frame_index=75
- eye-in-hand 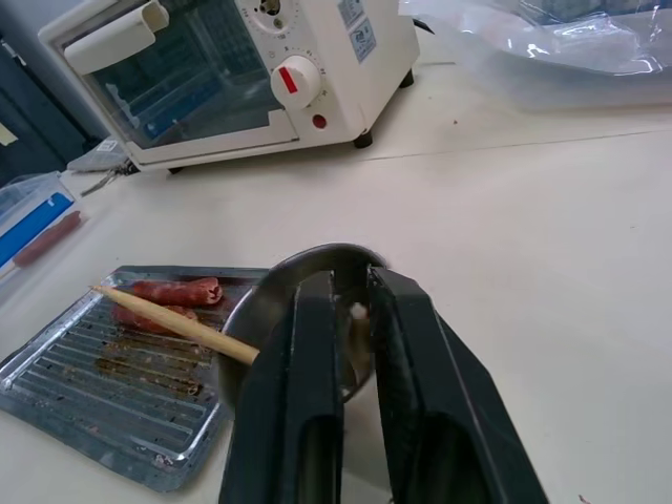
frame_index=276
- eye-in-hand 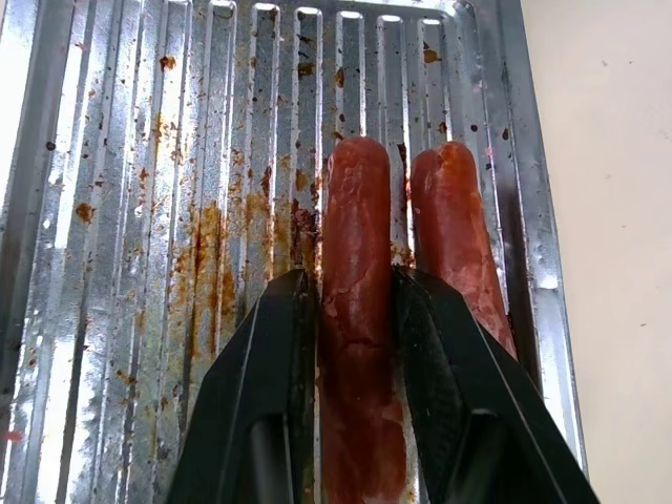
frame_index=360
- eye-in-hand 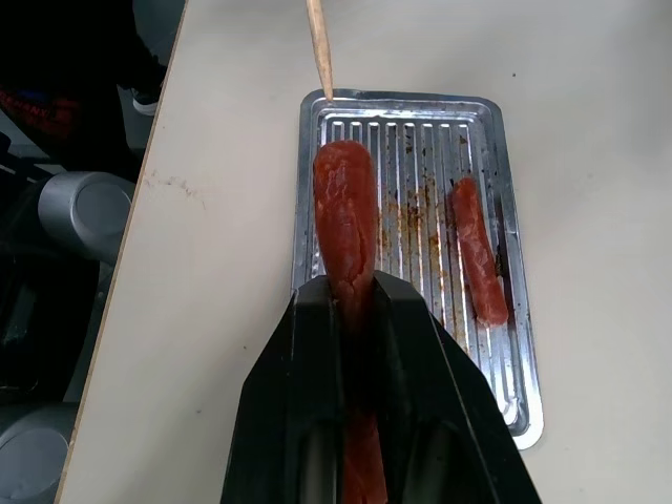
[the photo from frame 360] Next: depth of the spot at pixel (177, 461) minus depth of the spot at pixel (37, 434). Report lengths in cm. -10.7 cm.
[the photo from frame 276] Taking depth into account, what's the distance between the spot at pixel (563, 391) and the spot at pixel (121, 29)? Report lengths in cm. 16.1 cm.
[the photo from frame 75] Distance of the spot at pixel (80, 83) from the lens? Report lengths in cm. 47.9 cm.
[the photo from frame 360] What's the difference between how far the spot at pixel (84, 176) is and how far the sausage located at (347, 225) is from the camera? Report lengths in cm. 32.7 cm.
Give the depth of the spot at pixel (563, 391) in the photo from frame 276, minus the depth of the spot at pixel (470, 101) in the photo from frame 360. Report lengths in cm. -18.4 cm.
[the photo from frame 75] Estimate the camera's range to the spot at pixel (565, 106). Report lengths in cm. 33.1 cm.
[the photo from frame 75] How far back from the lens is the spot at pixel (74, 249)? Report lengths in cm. 54.6 cm.
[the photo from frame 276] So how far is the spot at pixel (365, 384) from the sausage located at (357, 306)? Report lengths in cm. 1.7 cm.
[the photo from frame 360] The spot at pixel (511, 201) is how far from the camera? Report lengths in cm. 27.0 cm.
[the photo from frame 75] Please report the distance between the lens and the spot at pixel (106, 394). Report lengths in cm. 27.5 cm.
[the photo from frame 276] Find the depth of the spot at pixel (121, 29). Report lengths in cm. 12.3 cm.
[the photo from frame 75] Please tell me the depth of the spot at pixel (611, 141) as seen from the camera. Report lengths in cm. 28.5 cm.
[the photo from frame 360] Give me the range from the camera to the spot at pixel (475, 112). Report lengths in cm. 29.2 cm.
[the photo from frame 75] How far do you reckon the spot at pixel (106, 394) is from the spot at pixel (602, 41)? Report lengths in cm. 39.9 cm.
